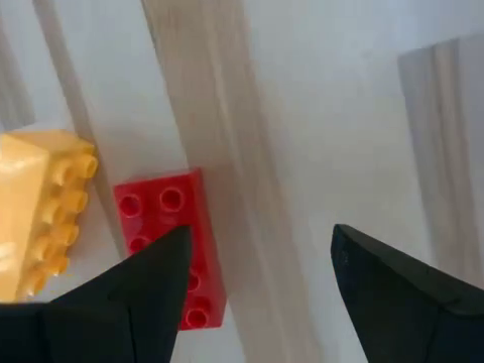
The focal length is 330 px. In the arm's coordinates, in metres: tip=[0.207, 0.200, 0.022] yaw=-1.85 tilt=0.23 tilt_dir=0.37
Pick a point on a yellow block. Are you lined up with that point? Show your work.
Yellow block: at (32, 215)
Spot straight below the gripper: (267, 215)
Offset right in the picture ~ -0.081 m
Offset up in the picture ~ 0.006 m
Picture right, in the arm's axes = (cos(yaw), sin(yaw)) = (cos(-1.85), sin(-1.85)) = (-0.276, -0.961)
Picture up, in the arm's axes = (-sin(yaw), cos(yaw)) = (0.961, -0.276)
Move = offset right * picture right + offset up * picture up = -0.081 * (-0.276, -0.961) + 0.006 * (0.961, -0.276) = (0.028, 0.076) m
New position = tip + move = (0.207, 0.200) + (0.028, 0.076) = (0.235, 0.276) m
Length of the move = sqrt(0.028**2 + 0.076**2) = 0.081 m
Lined up (within 0.02 m)? 0.081 >= 0.02, so no
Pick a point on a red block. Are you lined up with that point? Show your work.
Red block: at (151, 215)
Spot straight below the gripper: (267, 215)
Offset right in the picture ~ -0.043 m
Offset up in the picture ~ 0.004 m
Picture right, in the arm's axes = (cos(yaw), sin(yaw)) = (cos(-1.85), sin(-1.85)) = (-0.276, -0.961)
Picture up, in the arm's axes = (-sin(yaw), cos(yaw)) = (0.961, -0.276)
Move = offset right * picture right + offset up * picture up = -0.043 * (-0.276, -0.961) + 0.004 * (0.961, -0.276) = (0.016, 0.040) m
New position = tip + move = (0.207, 0.200) + (0.016, 0.040) = (0.223, 0.240) m
Length of the move = sqrt(0.016**2 + 0.040**2) = 0.043 m
Lined up (within 0.02 m)? 0.043 >= 0.02, so no
